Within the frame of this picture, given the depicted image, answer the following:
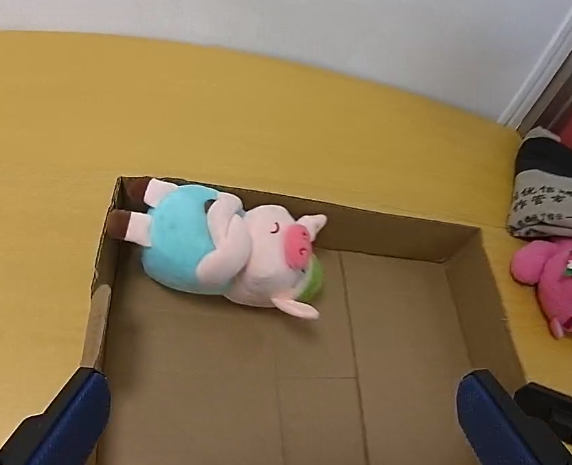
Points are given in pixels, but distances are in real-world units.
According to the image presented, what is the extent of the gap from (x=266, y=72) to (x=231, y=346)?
556mm

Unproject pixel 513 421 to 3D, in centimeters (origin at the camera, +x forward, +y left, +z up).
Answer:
(7.9, -5.2, -4.3)

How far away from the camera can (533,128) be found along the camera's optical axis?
3.161ft

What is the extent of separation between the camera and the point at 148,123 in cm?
57.7

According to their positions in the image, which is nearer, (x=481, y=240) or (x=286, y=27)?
(x=481, y=240)

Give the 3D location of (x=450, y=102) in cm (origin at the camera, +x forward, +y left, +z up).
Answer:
(94.1, -40.1, 31.9)

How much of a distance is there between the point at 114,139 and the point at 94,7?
0.350 metres

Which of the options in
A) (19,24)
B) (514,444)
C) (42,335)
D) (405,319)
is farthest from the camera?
(19,24)

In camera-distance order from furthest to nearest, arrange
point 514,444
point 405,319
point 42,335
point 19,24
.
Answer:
point 19,24
point 405,319
point 42,335
point 514,444

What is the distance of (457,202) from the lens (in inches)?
27.07

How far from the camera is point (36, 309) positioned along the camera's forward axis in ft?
1.178

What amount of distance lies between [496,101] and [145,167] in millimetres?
863

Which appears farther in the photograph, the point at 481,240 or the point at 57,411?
the point at 481,240

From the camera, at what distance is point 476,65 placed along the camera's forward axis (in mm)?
852

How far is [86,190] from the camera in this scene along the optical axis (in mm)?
470

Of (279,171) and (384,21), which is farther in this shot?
(384,21)

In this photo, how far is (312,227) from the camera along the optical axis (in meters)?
0.439

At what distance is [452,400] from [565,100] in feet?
2.895

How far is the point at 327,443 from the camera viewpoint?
0.366m

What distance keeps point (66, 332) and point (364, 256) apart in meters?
0.363

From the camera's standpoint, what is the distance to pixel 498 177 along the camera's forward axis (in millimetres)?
804

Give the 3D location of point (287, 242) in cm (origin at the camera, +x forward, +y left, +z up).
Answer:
(37.7, -0.1, -0.9)

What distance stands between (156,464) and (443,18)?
898mm
